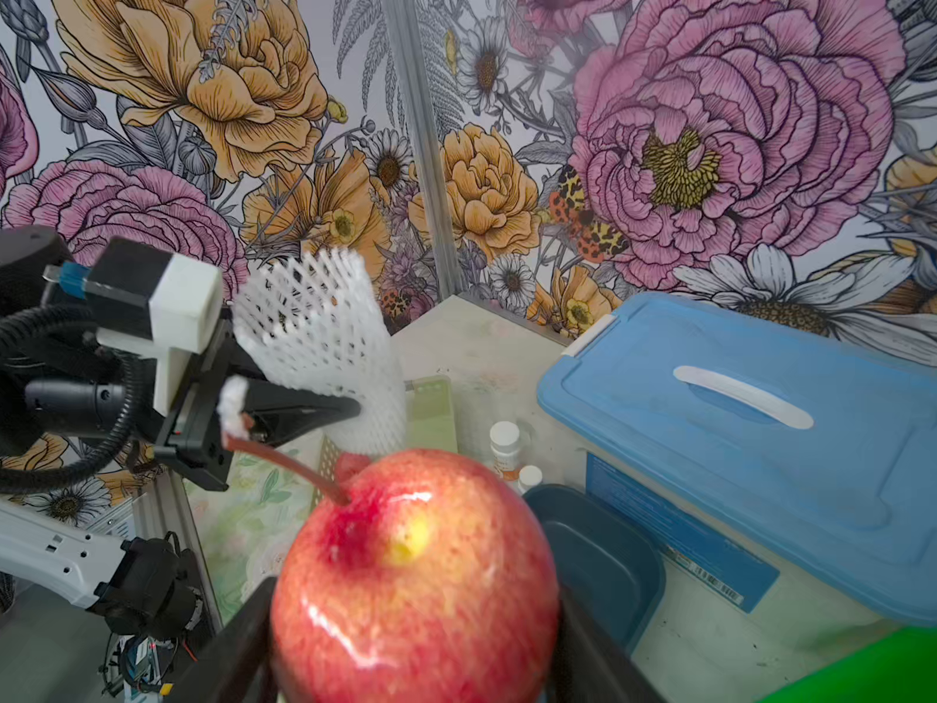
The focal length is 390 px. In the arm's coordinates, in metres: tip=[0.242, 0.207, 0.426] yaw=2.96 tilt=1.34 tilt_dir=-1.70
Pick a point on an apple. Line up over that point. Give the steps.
Apple: pixel (414, 601)
Spot straight below the gripper: (416, 592)
Error right in the picture ≈ 0.006 m
Error up in the picture ≈ -0.012 m
Picture right, in the arm's axes = (cos(yaw), sin(yaw)) = (cos(2.96), sin(2.96)) = (-0.984, 0.181)
Picture up, in the arm's axes = (-sin(yaw), cos(yaw)) = (-0.181, -0.984)
Move = error right * picture right + error up * picture up = 0.006 * (-0.984, 0.181) + (-0.012) * (-0.181, -0.984) = (-0.004, 0.013) m
Target = tip + move = (0.242, 0.207) + (-0.004, 0.013) = (0.238, 0.220) m
Length of the move = sqrt((-0.004)^2 + 0.013^2) = 0.014 m
Lined up before the move (within 0.02 m)? 0.014 < 0.02, so yes
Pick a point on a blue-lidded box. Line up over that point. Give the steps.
Blue-lidded box: pixel (816, 440)
Spot straight below the gripper: (416, 592)
Error right in the picture ≈ 0.302 m
Error up in the picture ≈ 0.186 m
Picture right, in the arm's axes = (cos(yaw), sin(yaw)) = (cos(2.96), sin(2.96)) = (-0.984, 0.181)
Picture up, in the arm's axes = (-sin(yaw), cos(yaw)) = (-0.181, -0.984)
Move = error right * picture right + error up * picture up = 0.302 * (-0.984, 0.181) + 0.186 * (-0.181, -0.984) = (-0.331, -0.128) m
Target = tip + move = (0.242, 0.207) + (-0.331, -0.128) = (-0.089, 0.079) m
Length of the move = sqrt((-0.331)^2 + (-0.128)^2) = 0.355 m
Lined up before the move (within 0.02 m)? 0.355 >= 0.02, so no
